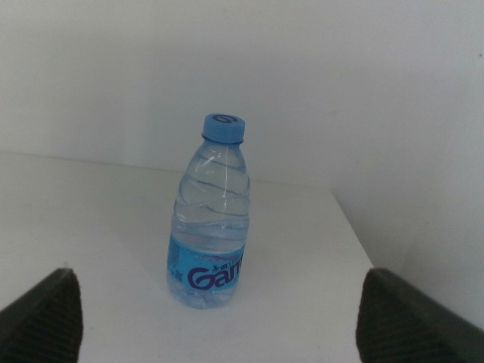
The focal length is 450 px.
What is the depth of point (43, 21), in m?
0.565
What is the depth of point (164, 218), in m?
0.533
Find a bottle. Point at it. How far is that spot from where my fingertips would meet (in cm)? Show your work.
Where the fingertips would meet: pixel (218, 306), depth ≈ 11.9 cm
Bottle: pixel (209, 232), depth ≈ 35.8 cm
Ahead = object depth - fingertip depth = 35.8 - 11.9 = 23.9 cm
Right of the fingertips ≈ 0.8 cm
Down from the fingertips ≈ 0.6 cm
Straight-line distance = √(ahead² + right² + down²) = √(23.9² + 0.8² + 0.6²) = 23.9 cm
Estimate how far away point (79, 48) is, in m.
0.578
